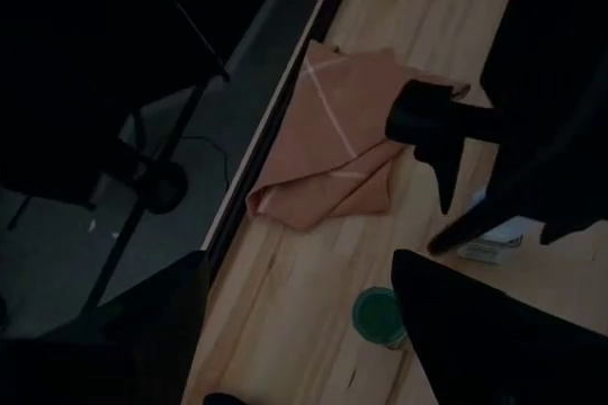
(1) Left or right: where is the green lid relative to the jaws?
Solution: Right.
(2) Vertically, in the tool's frame, how far is it from the tool tip's line to the green lid? Give it in centimeters. A rough figure will do.
Solution: Down 13cm.
(3) For this image, determine the depth of the green lid. Give it in centimeters. A rough figure will do.
Solution: 29cm.
